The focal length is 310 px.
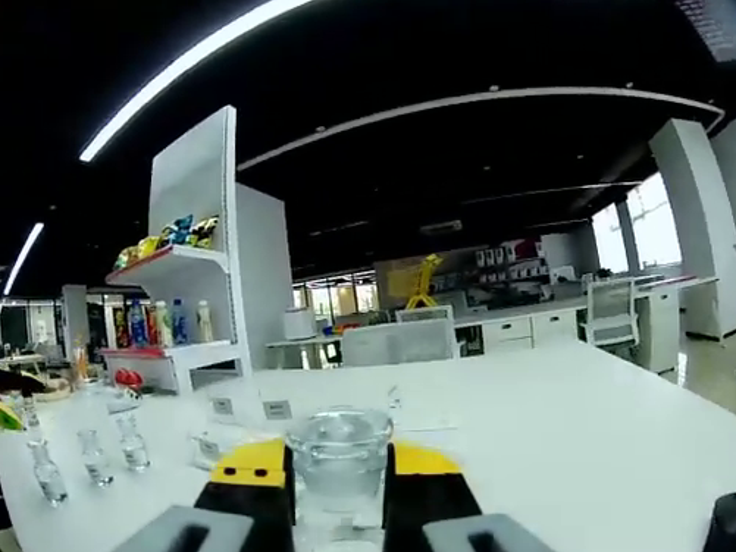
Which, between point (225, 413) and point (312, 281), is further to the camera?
point (312, 281)

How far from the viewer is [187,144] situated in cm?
142.0

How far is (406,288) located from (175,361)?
219.1 centimetres

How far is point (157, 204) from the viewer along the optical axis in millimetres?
1490

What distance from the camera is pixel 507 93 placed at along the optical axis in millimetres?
2299

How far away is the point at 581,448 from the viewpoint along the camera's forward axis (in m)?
0.305

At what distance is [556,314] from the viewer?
2.120 m

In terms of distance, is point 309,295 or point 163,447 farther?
point 309,295

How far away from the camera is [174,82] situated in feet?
4.809

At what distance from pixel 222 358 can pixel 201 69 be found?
2190 millimetres

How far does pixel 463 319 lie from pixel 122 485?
2.786m

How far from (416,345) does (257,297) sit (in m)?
2.513

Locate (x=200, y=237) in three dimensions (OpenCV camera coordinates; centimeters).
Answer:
(-71.6, -17.7, 119.2)

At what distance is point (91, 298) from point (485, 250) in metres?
9.202

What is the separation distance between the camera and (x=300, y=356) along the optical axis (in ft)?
11.672

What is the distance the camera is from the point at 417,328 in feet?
4.087

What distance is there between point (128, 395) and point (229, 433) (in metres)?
0.601

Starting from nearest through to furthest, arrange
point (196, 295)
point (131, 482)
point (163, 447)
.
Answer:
point (131, 482) → point (163, 447) → point (196, 295)

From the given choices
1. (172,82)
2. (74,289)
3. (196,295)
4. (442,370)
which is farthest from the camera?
(74,289)

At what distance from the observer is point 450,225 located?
5.249m

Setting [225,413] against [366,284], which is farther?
[366,284]

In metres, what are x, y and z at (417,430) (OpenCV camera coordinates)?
(0.095, 0.278, 0.507)

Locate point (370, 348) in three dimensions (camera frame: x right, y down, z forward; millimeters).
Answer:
(15, 302, 1267)
